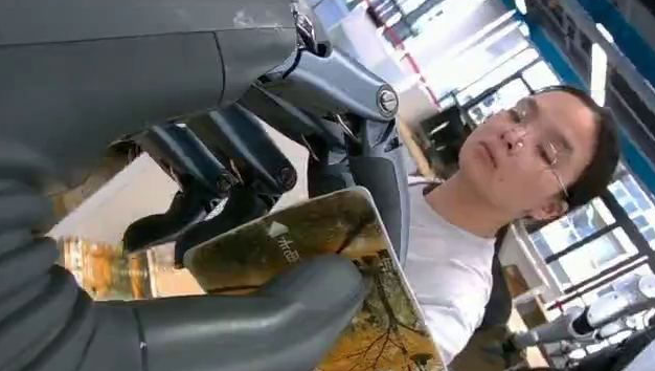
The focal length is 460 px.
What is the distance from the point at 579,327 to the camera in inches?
62.78

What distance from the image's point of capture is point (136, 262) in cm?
45.3

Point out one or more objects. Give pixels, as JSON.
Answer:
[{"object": "card", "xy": [387, 317]}]

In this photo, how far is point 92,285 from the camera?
400 mm

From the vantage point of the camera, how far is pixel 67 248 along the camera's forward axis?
0.41 meters
